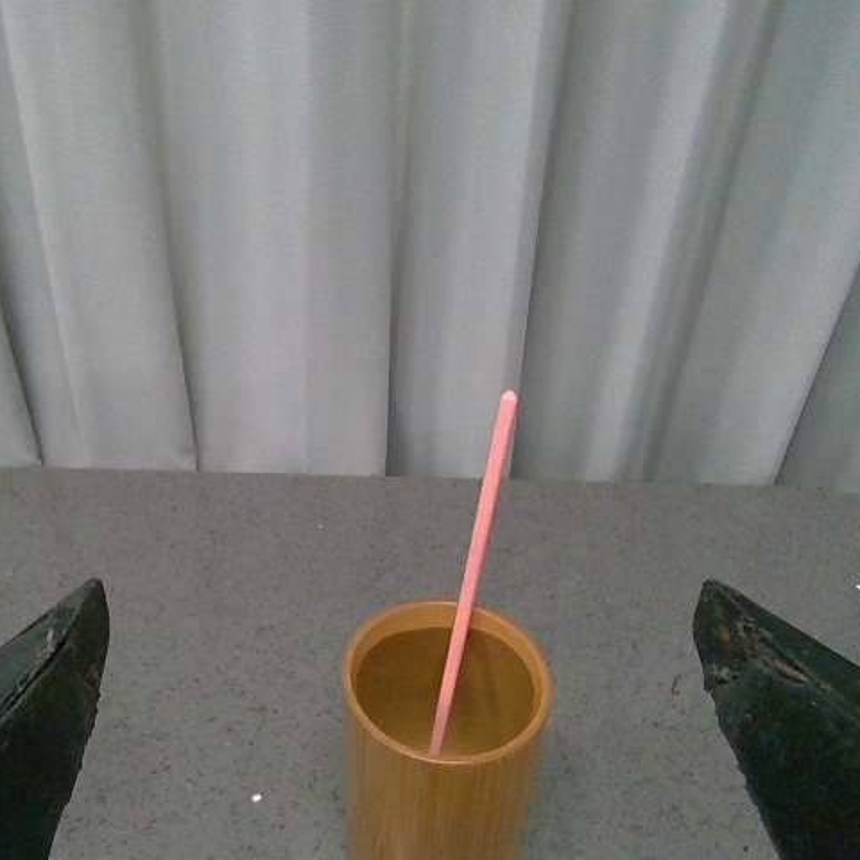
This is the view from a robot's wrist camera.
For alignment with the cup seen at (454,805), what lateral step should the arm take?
3.9 centimeters to the right
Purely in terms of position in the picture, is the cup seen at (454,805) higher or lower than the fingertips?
lower
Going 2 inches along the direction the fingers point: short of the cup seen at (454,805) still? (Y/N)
Y
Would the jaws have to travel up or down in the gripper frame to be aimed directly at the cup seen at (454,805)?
down
